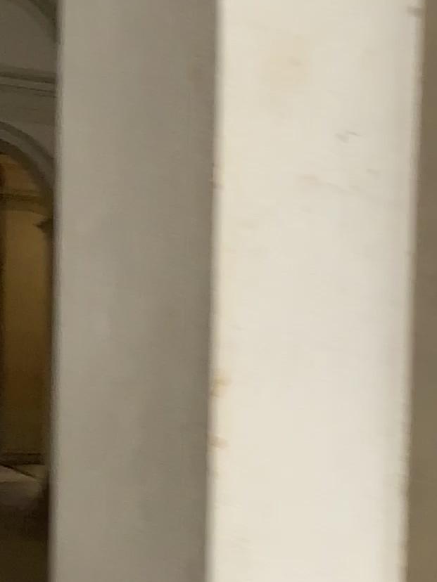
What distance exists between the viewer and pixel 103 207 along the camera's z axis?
47.3 inches

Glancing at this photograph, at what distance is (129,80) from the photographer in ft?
4.09

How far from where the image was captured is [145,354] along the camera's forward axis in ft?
3.44

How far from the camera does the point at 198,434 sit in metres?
0.95

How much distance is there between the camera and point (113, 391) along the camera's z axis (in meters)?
1.14

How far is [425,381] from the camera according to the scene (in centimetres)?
88

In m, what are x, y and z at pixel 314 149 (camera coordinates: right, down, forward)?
(0.08, -0.11, 0.93)

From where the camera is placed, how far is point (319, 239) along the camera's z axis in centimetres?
93

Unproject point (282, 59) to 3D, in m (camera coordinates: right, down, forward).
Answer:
(0.05, -0.19, 0.96)

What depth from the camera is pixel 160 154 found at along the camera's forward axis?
101 centimetres

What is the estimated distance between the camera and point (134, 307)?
1159 millimetres
